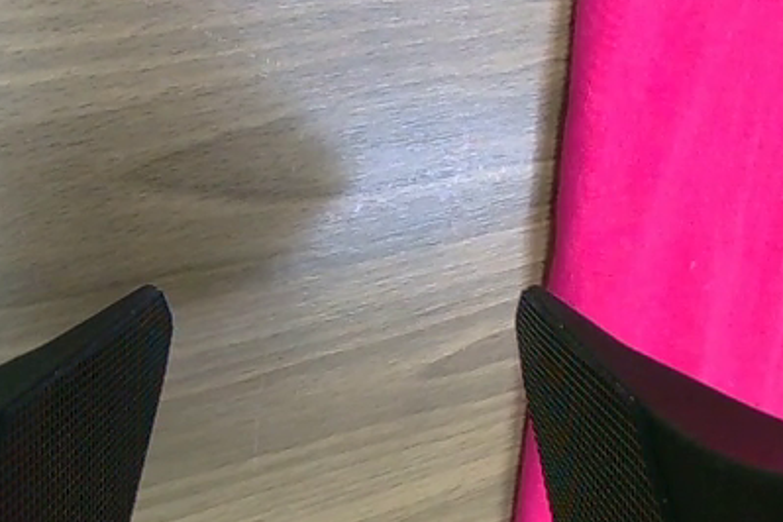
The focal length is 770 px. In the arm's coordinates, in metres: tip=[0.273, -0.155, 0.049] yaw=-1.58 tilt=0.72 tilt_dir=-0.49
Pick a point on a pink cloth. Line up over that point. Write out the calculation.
Pink cloth: pixel (778, 189)
Going straight down, the gripper lands at: (283, 236)
Gap right in the picture ≈ 0.164 m
Gap up in the picture ≈ -0.003 m
Picture right, in the arm's axes = (cos(yaw), sin(yaw)) = (cos(-1.58), sin(-1.58)) = (-0.009, -1.000)
Picture up, in the arm's axes = (-sin(yaw), cos(yaw)) = (1.000, -0.009)
Move = gap right * picture right + gap up * picture up = 0.164 * (-0.009, -1.000) + (-0.003) * (1.000, -0.009) = (-0.004, -0.164) m
Target = tip + move = (0.273, -0.155) + (-0.004, -0.164) = (0.269, -0.319) m
Length of the move = sqrt((-0.004)^2 + (-0.164)^2) = 0.164 m
Lined up to begin with (within 0.02 m)? 0.164 >= 0.02, so no
